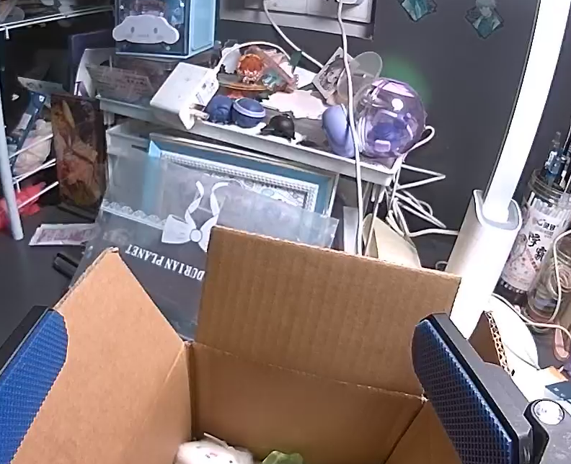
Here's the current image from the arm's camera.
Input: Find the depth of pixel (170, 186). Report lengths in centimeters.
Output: Approximately 40.8 cm.
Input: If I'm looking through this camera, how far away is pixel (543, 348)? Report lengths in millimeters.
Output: 414 mm, roughly.
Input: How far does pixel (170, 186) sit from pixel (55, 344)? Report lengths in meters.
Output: Roughly 0.323 m in a straight line.
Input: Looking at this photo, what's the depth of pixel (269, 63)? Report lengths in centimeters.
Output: It's 43.4 cm away.
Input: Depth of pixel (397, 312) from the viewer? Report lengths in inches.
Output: Depth: 8.5 in.
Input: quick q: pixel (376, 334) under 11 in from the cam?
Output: yep
